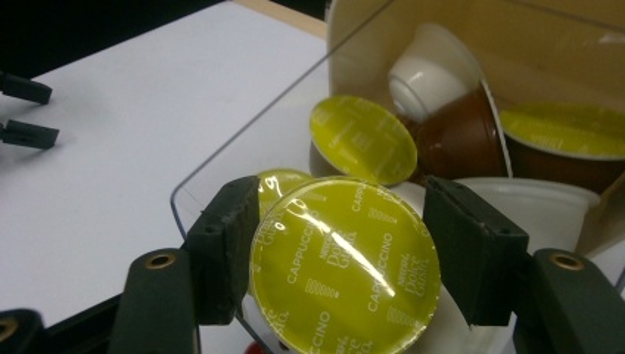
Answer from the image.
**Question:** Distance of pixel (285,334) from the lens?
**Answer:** 3.1 inches

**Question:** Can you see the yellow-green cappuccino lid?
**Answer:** yep

